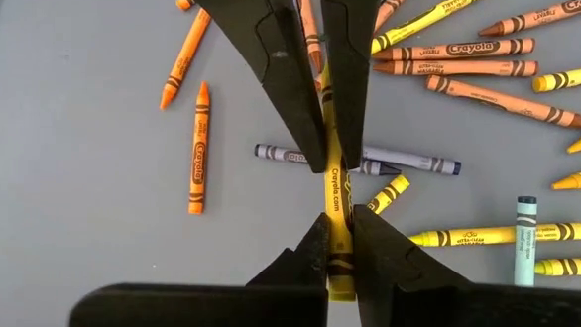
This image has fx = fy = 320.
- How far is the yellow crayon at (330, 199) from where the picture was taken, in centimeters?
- 10.2 cm
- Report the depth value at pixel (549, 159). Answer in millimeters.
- 176 mm
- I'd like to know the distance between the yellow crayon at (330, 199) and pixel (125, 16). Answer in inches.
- 9.5 in
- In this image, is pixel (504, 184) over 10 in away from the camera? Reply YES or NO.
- NO
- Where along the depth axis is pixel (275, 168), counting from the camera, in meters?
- 0.211 m
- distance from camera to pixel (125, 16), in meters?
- 0.252 m
